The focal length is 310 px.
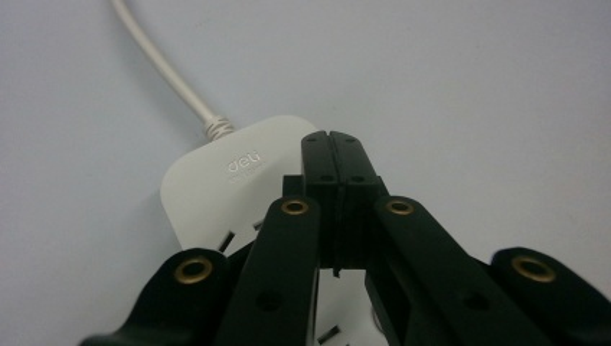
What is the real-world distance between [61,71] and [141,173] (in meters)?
0.09

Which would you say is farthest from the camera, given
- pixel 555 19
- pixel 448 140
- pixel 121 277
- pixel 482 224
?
pixel 555 19

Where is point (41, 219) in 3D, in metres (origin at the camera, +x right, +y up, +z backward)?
(-0.117, -0.021, -0.137)

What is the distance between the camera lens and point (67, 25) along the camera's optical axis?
0.623ft

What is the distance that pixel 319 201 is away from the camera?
8.3 centimetres

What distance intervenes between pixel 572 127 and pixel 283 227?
0.21 metres

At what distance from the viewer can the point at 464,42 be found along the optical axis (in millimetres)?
217

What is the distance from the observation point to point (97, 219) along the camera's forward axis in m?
0.14

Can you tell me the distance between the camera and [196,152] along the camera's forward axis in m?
0.12

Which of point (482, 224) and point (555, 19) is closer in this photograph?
point (482, 224)

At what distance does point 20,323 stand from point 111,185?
0.06 meters

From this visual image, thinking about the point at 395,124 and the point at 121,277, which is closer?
the point at 121,277

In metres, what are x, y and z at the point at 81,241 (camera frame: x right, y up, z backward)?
(-0.097, -0.030, -0.134)

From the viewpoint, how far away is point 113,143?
0.16 metres

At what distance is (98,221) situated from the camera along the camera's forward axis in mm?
139

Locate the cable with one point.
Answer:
(162,68)

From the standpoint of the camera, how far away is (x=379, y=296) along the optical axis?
75 mm

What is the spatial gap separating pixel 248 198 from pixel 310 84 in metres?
0.10
